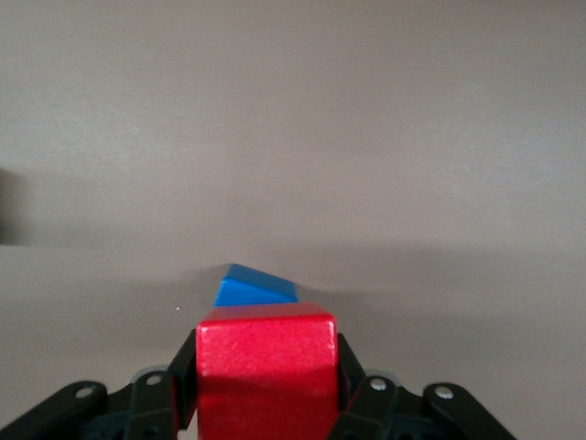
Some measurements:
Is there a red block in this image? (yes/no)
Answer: yes
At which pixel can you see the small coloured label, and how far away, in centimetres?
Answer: This photo doesn't show any small coloured label.
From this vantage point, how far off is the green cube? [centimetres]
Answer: There isn't a green cube in this view.
